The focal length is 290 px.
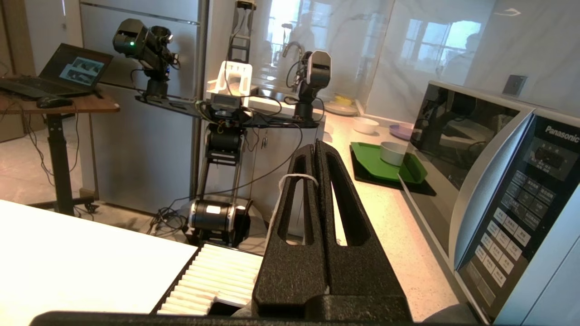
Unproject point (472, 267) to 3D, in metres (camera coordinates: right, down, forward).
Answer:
(0.244, 0.140, 0.396)

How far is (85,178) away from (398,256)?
1.872 meters

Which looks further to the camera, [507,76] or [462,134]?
[507,76]

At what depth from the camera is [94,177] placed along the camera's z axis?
1.713 m

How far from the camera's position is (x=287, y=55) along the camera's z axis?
177.0 centimetres

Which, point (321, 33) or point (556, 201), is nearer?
point (556, 201)

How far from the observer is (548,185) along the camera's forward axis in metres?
0.303

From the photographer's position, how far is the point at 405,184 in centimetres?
70.7

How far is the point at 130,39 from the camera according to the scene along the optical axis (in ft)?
3.156

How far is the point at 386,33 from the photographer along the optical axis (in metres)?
1.280

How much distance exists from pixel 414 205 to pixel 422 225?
0.148 ft

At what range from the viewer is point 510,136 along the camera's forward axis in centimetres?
36.0

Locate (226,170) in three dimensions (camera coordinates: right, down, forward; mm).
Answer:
(-303, 26, 1343)

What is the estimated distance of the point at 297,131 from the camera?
1389mm

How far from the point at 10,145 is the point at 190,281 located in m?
2.920

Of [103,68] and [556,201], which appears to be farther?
[103,68]

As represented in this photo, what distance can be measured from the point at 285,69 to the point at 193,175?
840 mm

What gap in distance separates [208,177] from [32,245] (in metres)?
0.960

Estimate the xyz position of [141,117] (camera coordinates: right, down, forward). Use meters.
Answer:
(-0.786, -0.245, 1.512)

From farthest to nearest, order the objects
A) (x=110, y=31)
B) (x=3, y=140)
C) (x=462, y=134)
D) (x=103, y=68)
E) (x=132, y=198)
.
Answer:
(x=3, y=140) > (x=132, y=198) > (x=110, y=31) > (x=103, y=68) > (x=462, y=134)

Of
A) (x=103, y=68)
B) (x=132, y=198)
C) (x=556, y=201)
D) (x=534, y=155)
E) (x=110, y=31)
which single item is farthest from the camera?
(x=132, y=198)

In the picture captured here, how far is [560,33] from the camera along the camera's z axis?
830 mm

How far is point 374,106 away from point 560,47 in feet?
2.220
